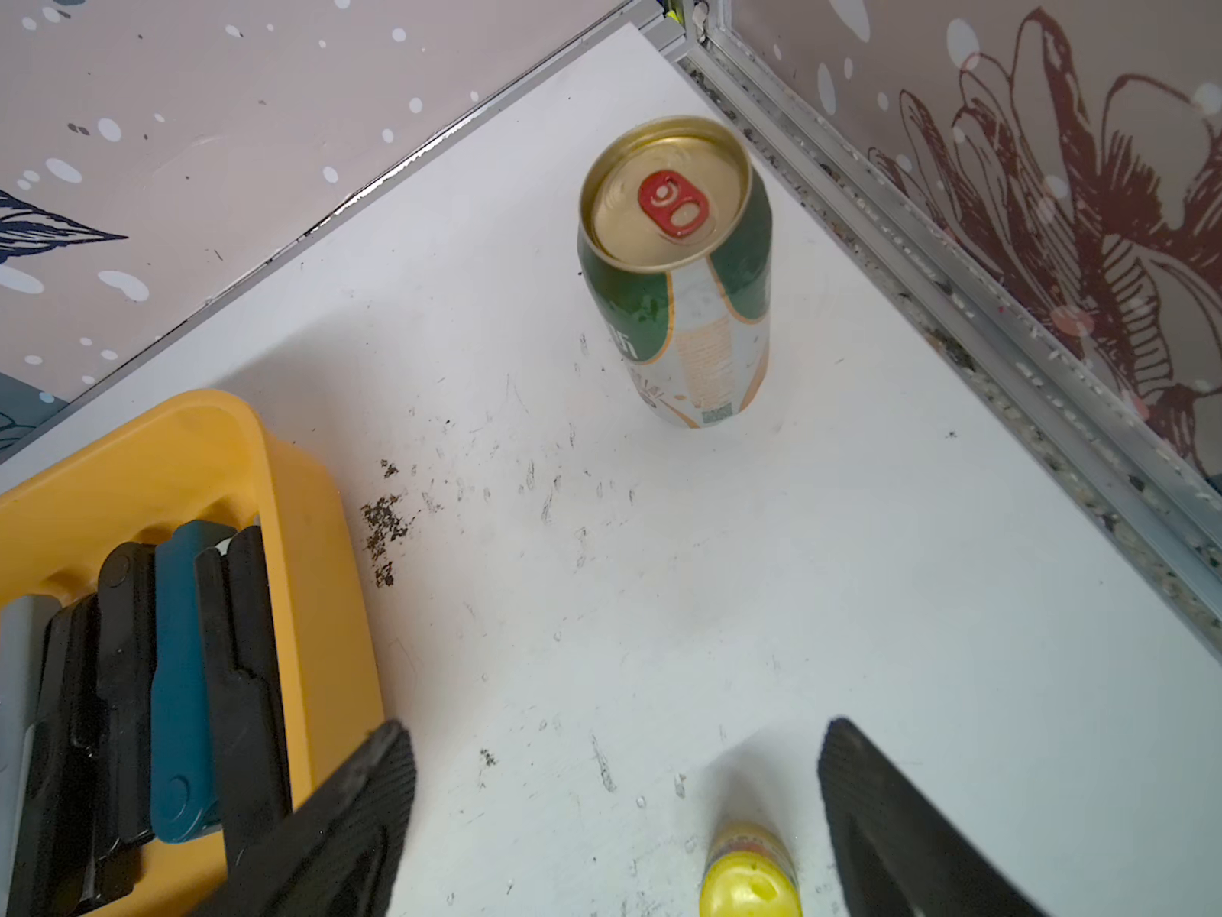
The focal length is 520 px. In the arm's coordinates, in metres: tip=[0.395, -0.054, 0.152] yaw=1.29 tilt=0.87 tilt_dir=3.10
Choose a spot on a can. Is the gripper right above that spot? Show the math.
Can: at (680, 262)
Going straight down, the gripper lands at: (707, 701)
Offset right in the image ~ 0.013 m, ignoring height (the point only appears left of the landing spot because of the viewpoint)
Offset up in the image ~ 0.114 m
Image right, in the arm's axes = (cos(yaw), sin(yaw)) = (cos(1.29), sin(1.29)) = (0.277, 0.961)
Image up, in the arm's axes = (-sin(yaw), cos(yaw)) = (-0.961, 0.277)
Move = offset right * image right + offset up * image up = 0.013 * (0.277, 0.961) + 0.114 * (-0.961, 0.277) = (-0.106, 0.044) m
New position = tip + move = (0.395, -0.054) + (-0.106, 0.044) = (0.289, -0.010) m
Length of the move = sqrt((-0.106)**2 + 0.044**2) = 0.115 m
Lined up (within 0.02 m)? 0.115 >= 0.02, so no
